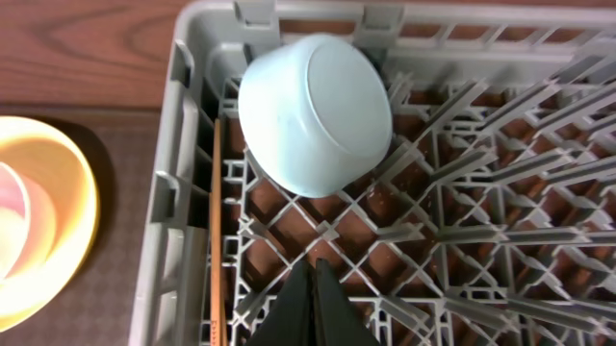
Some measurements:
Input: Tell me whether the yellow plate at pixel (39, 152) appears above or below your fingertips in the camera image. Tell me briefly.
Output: The yellow plate at pixel (39, 152) appears above the fingertips in the camera image.
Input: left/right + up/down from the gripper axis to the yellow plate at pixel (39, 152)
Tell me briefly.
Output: Shift 24.9 cm to the left and 3.2 cm down.
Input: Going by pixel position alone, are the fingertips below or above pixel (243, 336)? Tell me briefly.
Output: In the picture, the fingertips are above pixel (243, 336).
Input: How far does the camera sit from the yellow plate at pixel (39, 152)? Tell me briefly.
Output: 28.9 cm, roughly.
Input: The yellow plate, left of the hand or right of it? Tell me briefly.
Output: I'd say left.
